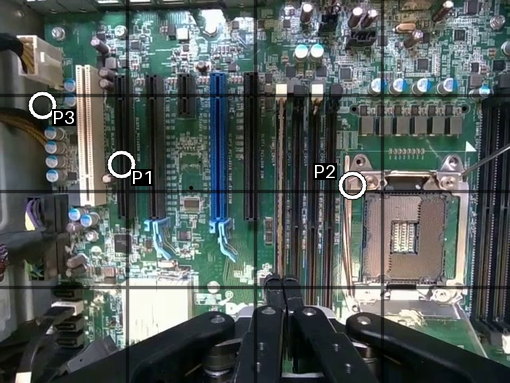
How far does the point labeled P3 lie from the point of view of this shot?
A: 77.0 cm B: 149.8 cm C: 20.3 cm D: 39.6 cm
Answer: C: 20.3 cm
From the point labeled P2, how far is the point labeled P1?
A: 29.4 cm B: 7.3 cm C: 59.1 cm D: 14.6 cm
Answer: D: 14.6 cm
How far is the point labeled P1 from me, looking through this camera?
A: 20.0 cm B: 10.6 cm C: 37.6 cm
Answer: A: 20.0 cm
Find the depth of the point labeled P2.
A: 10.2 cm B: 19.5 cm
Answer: B: 19.5 cm
